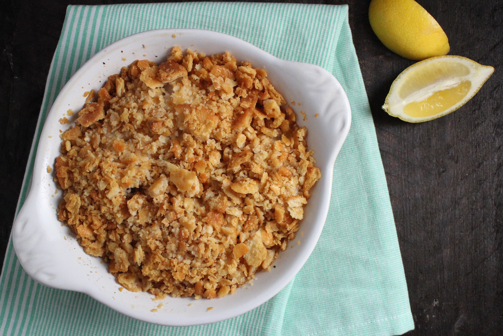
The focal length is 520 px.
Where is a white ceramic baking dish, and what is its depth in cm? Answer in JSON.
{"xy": [88, 271], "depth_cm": 33.9}
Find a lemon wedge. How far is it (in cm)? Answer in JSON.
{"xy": [434, 87], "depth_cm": 41.9}
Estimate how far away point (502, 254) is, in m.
0.447
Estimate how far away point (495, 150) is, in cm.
44.2
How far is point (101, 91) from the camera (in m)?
0.345
